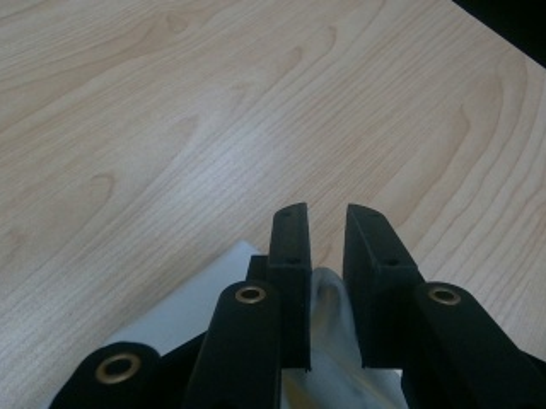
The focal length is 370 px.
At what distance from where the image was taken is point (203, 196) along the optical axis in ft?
0.57

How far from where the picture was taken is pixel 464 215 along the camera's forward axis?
0.19 metres

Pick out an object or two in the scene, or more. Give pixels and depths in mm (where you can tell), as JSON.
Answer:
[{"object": "white cloth", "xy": [330, 324]}, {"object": "tabletop", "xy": [140, 128], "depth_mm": 184}]

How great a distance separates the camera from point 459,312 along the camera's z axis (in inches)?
2.38

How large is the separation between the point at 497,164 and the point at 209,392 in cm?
21.9

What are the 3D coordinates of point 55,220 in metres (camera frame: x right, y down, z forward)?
(-0.091, 0.007, 0.158)

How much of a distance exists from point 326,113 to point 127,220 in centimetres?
11.8

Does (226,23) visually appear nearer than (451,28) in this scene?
Yes

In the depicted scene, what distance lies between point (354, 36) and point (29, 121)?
190 mm

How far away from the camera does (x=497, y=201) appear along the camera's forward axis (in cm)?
19.8

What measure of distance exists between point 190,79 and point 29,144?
82 mm

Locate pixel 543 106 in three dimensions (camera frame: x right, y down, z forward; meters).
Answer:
(0.182, -0.066, 0.239)

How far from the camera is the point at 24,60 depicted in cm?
19.1

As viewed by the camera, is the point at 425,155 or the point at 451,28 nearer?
the point at 425,155

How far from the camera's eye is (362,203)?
0.18 meters

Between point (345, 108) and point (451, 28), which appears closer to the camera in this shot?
point (345, 108)

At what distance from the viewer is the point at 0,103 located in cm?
17.8

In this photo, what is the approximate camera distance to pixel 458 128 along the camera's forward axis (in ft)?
0.71
